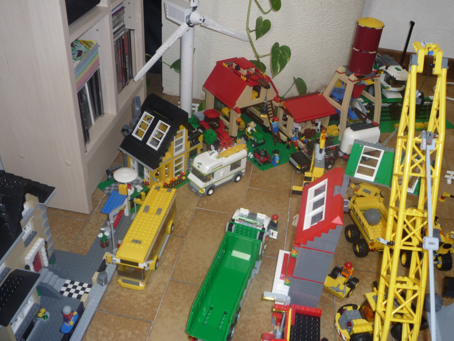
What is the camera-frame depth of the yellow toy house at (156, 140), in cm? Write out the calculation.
Edges: (183, 109), (143, 183)
Actual span across the line of sight ≈ 18.6 cm
Span in the image = √((183 − 143)² + (183 − 109)²) = 84 px
Focal length ≈ 470 px
Distance = focal length × actual span / span in the image = 470 × 18.6 / 84 = 104.1 cm
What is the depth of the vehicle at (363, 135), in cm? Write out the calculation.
Edges: (338, 152), (379, 129)
Actual span across the line of sight ≈ 11.8 cm
Span in the image = √((379 − 338)² + (152 − 129)²) = 47 px
Distance = focal length × actual span / span in the image = 470 × 11.8 / 47 = 118.0 cm
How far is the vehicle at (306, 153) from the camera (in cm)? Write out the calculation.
Edges: (288, 161), (338, 150)
Actual span across the line of sight ≈ 12.3 cm
Span in the image = √((338 − 288)² + (161 − 150)²) = 51 px
Distance = focal length × actual span / span in the image = 470 × 12.3 / 51 = 113.4 cm
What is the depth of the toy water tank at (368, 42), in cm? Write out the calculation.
Edges: (371, 17), (358, 73)
Actual span across the line of sight ≈ 14.4 cm
Span in the image = √((371 − 358)² + (73 − 17)²) = 57 px
Distance = focal length × actual span / span in the image = 470 × 14.4 / 57 = 118.7 cm
